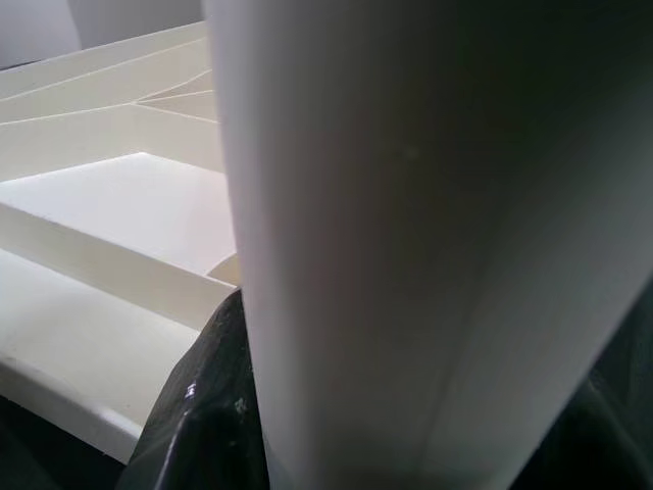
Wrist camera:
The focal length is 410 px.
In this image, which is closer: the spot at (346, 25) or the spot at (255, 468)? The spot at (346, 25).
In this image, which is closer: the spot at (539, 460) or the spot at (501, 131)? The spot at (501, 131).
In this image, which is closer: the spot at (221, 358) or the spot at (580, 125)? The spot at (580, 125).
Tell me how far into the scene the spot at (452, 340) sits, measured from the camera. 5.3 cm.
